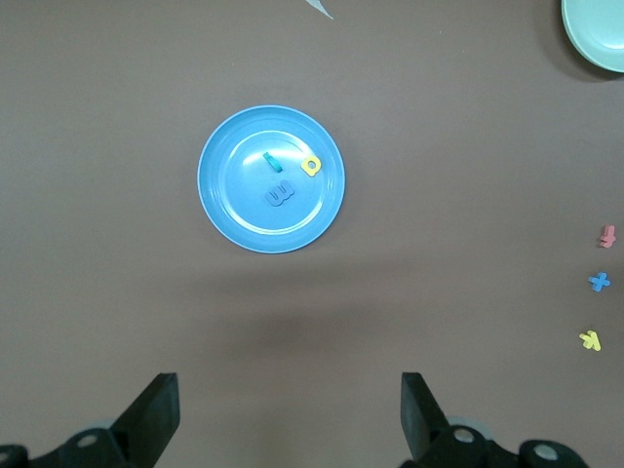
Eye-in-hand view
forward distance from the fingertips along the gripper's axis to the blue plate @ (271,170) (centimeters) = 36.9
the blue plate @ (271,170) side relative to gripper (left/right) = left
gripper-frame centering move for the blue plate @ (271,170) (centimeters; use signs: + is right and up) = -5.0, 12.4
